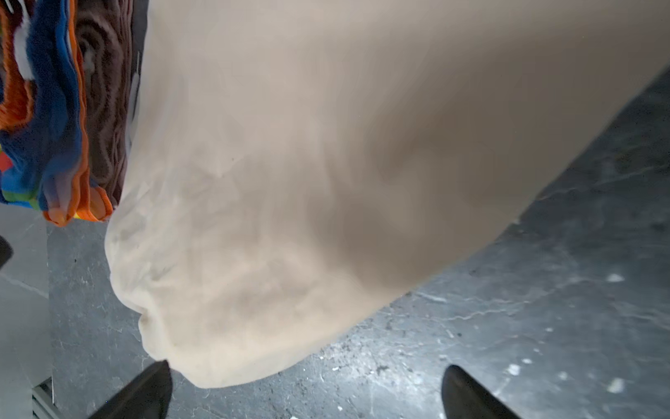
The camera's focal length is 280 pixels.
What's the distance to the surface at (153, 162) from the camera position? ~20.0 cm
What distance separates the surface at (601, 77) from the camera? ~13.5 cm
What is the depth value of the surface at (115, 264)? ~17.9 cm
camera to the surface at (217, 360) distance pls ~14.5 cm
